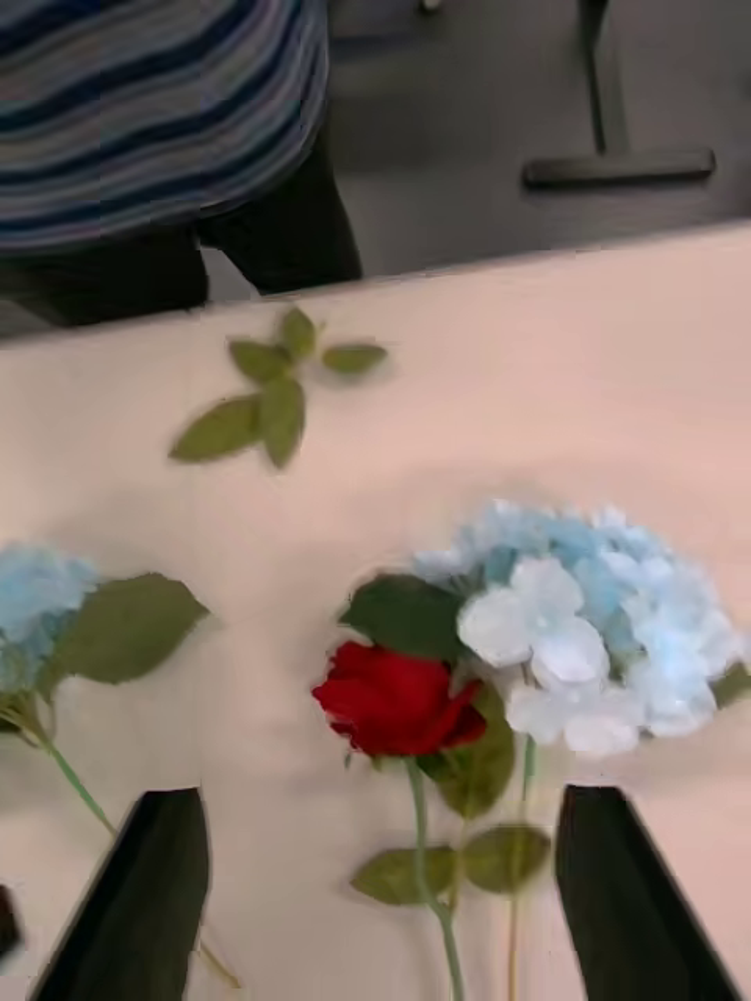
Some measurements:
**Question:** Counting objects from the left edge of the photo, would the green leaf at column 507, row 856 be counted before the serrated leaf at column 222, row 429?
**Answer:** No

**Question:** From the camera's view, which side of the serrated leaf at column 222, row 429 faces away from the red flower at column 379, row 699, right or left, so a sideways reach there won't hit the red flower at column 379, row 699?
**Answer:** Left

